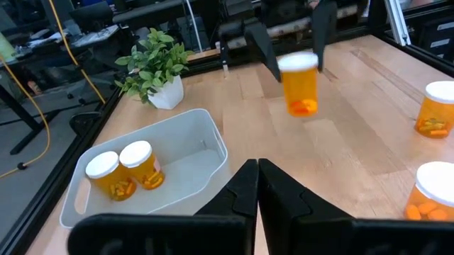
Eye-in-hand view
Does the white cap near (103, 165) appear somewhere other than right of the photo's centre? Yes.
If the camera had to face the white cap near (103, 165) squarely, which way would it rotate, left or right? Left.
